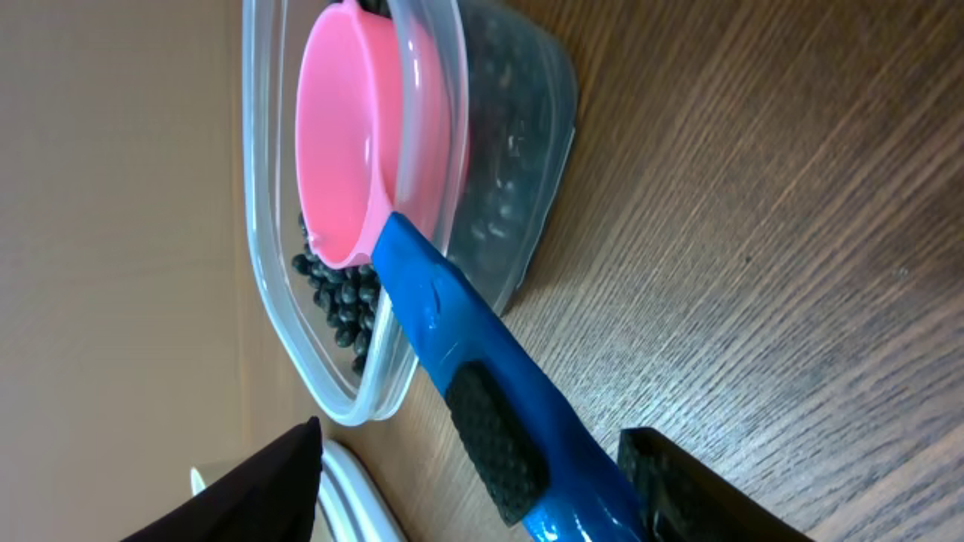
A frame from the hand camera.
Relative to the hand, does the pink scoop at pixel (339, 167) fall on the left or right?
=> Left.
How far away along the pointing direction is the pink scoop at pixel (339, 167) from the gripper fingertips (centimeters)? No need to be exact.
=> 10 cm.
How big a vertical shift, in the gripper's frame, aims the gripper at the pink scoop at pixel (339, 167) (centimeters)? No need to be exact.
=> Up 3 cm.
